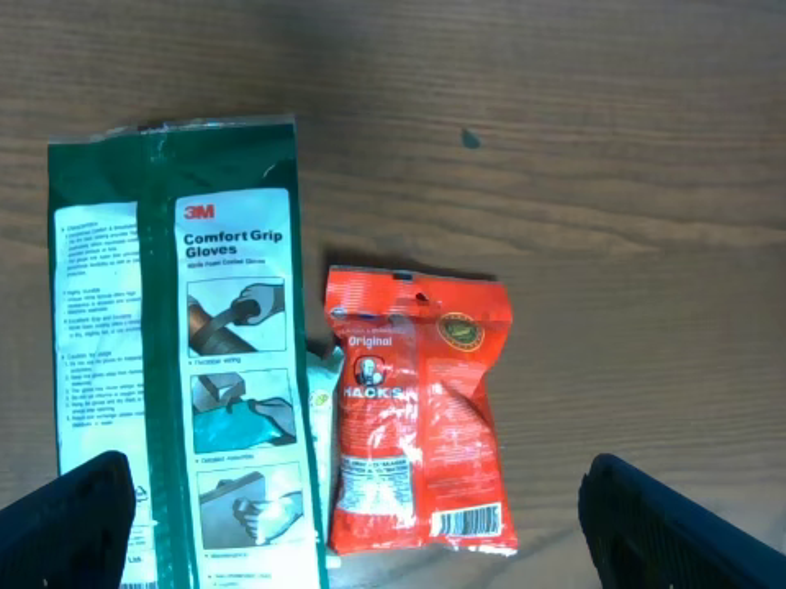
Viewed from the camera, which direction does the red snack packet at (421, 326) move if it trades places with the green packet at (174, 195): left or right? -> left
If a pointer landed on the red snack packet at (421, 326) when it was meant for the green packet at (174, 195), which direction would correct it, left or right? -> left
